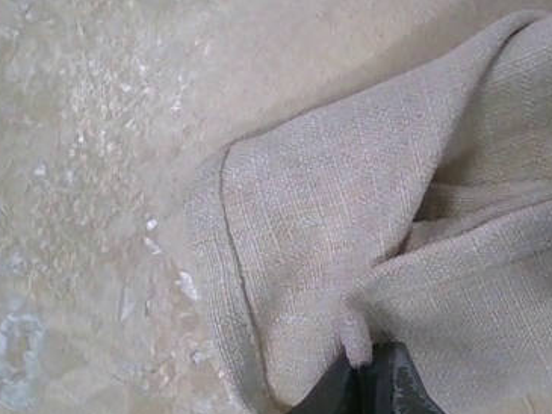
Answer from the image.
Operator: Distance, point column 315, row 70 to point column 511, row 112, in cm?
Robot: I'd say 5 cm.
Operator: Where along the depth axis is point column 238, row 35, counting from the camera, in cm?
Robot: 17 cm.
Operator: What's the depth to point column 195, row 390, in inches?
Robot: About 8 in.
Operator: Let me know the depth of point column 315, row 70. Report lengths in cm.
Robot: Around 17 cm.
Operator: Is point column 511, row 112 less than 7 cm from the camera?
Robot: no
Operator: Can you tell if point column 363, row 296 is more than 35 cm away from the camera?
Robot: no
